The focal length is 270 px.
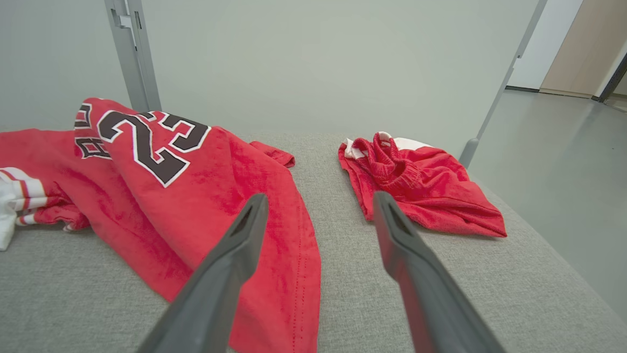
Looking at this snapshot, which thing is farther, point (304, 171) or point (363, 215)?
point (304, 171)

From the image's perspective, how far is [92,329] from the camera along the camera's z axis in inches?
6.34

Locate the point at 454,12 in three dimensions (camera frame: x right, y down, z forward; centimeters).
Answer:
(35.9, -41.7, 67.2)

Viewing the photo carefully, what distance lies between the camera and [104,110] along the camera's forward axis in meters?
0.229

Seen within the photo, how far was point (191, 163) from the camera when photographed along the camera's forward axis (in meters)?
0.243

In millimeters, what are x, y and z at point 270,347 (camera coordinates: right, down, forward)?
(-26, 102, 156)

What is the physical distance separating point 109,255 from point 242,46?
57.8 cm

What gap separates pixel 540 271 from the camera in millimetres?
262

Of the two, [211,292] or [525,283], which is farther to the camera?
[525,283]

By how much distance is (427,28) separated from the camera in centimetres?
68.2

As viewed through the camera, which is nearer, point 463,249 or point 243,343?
point 243,343

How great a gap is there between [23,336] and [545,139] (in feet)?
9.633

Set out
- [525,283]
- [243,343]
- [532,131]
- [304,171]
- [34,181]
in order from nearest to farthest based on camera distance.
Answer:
[243,343], [34,181], [525,283], [304,171], [532,131]

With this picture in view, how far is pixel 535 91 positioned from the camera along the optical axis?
3601 millimetres

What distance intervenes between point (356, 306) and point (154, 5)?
0.712m

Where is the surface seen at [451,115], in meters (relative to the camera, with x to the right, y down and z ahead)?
(0.432, -0.191, 0.835)

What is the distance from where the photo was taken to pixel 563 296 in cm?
24.1

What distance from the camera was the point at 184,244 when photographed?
186mm

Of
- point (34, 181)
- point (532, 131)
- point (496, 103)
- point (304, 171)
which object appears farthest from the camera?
point (532, 131)

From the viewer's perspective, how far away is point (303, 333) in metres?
0.166

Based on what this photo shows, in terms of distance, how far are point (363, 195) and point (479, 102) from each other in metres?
0.750

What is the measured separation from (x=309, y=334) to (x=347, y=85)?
2.199 feet

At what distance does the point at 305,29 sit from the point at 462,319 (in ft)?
2.301
